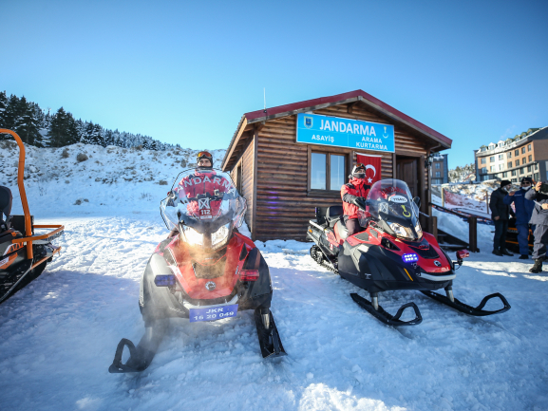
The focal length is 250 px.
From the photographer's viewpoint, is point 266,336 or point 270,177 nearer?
point 266,336

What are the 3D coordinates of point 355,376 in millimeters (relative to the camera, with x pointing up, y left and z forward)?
(-1210, -577, 1814)

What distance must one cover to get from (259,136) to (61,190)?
16.9m

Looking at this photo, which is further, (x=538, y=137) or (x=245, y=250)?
(x=538, y=137)

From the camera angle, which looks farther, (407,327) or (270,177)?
(270,177)

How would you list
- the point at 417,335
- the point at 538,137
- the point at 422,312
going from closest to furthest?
the point at 417,335
the point at 422,312
the point at 538,137

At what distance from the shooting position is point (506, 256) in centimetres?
604

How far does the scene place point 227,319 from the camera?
8.50 ft

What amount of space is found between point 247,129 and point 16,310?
19.2 ft

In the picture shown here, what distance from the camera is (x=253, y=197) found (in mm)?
6730

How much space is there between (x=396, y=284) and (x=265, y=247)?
380 cm

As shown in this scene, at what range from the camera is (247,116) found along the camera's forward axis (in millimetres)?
6398

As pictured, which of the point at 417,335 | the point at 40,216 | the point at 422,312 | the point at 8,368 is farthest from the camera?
the point at 40,216

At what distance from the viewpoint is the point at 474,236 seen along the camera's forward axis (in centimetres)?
655

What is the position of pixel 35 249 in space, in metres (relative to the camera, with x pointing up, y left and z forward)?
(-0.54, 2.97, 3.12)

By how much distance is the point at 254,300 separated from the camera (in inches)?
83.5

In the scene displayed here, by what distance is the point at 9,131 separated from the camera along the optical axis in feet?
8.46

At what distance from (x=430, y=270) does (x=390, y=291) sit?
1.00m

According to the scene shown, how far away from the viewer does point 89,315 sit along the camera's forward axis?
8.39 feet

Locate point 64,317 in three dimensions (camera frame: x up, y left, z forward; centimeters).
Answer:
(-111, 208, 249)

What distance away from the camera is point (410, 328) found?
8.30 feet

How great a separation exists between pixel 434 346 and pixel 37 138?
4320 centimetres

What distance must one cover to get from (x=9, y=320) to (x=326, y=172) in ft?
22.4
